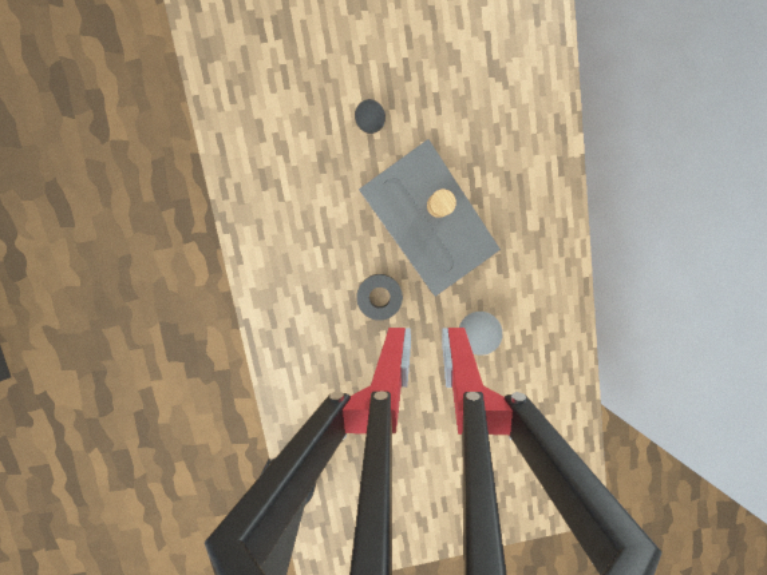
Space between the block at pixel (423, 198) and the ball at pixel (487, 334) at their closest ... 52 mm
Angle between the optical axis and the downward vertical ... 7°
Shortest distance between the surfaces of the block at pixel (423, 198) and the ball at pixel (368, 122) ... 48 mm
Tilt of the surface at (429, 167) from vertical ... 90°
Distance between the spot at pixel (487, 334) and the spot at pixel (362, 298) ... 192 mm
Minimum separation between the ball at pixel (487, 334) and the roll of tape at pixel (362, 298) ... 94 mm
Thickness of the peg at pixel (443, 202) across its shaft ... 35 mm
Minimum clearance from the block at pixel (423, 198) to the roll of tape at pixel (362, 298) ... 34 mm
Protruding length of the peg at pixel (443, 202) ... 35 mm
